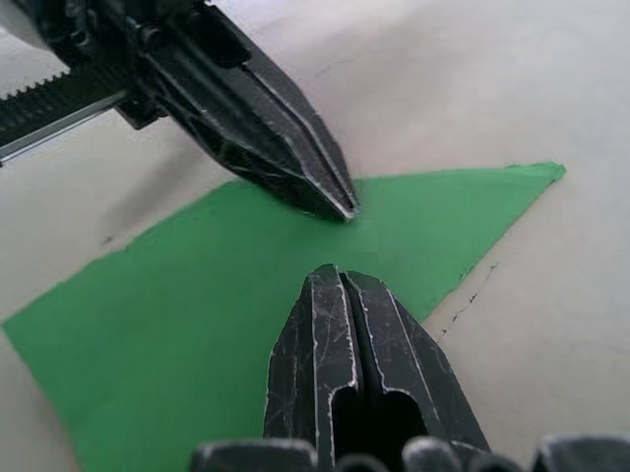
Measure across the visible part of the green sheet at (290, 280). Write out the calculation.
Actual size ≈ 13.5 cm
Edge pixels: (59, 417), (482, 168)
Size in the image = √((482 − 59)² + (417 − 168)²) = 491 px
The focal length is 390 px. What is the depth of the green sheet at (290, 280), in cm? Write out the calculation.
Depth = focal length × actual size / size in the image = 390 × 13.5 / 491 = 10.7 cm
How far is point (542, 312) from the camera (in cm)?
9.4
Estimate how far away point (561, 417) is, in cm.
8.0
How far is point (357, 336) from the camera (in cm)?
6.8
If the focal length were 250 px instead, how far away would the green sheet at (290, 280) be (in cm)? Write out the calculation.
Depth = focal length × actual size / size in the image = 250 × 13.5 / 491 = 6.9 cm
